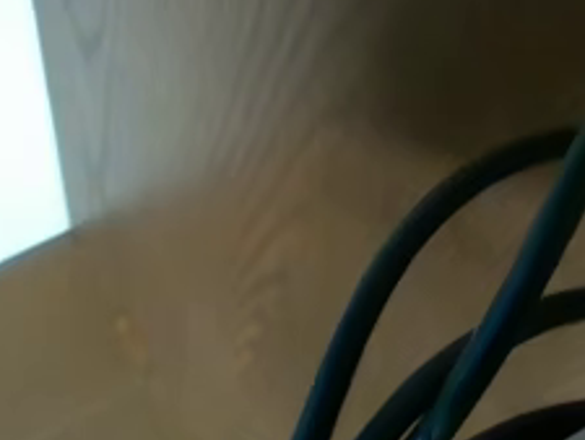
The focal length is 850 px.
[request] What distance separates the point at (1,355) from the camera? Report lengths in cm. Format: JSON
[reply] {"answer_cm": 101.6}
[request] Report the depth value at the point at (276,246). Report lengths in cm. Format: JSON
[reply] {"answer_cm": 46.4}
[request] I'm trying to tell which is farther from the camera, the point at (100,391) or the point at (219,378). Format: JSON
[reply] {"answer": "point at (100,391)"}
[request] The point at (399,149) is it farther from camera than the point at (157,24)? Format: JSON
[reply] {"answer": false}
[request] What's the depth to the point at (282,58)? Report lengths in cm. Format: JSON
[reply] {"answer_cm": 35.6}
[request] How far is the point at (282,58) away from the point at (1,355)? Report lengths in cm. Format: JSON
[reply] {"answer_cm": 77.9}
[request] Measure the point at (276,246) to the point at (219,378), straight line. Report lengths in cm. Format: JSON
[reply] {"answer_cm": 31.1}
